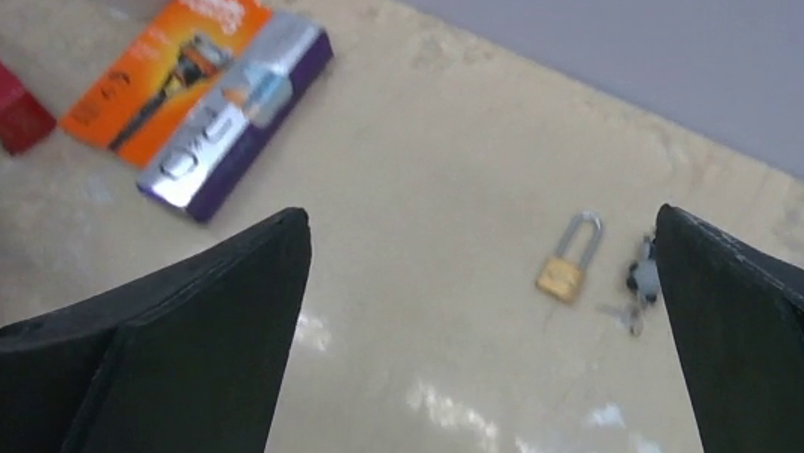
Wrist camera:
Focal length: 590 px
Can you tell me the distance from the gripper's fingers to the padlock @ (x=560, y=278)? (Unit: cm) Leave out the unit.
32.0
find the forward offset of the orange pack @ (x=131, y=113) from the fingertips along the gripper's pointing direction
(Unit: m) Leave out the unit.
0.246
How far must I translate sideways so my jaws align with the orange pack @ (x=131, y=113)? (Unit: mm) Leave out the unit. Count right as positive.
-291
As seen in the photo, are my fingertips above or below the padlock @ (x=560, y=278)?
above
